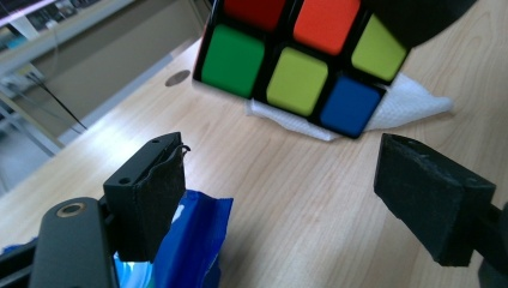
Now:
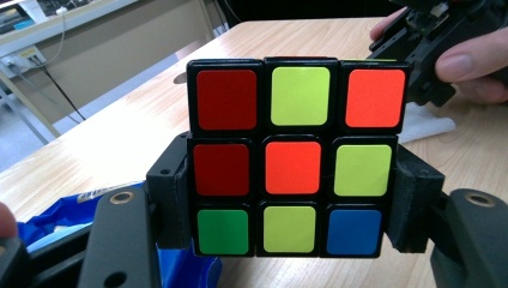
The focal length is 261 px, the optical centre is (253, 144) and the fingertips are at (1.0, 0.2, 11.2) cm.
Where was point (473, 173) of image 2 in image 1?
[474, 151]
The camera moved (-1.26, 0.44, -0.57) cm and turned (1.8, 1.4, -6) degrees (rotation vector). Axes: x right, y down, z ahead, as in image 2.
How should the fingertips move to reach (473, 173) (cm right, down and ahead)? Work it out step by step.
Match in image 1: (474, 151)
Lens distortion: small, but the parallax is too slight for a reliable depth
Depth by eye ≈ 18.3 cm
Right of the camera ≈ 15.6 cm
Down from the camera ≈ 2.1 cm
From the fingertips = (right, down, depth) − fingertips = (15.6, 2.1, 18.3) − (1.0, 0.2, 11.2) = (14.6, 1.9, 7.1) cm
Is that point where the fingertips would close? no
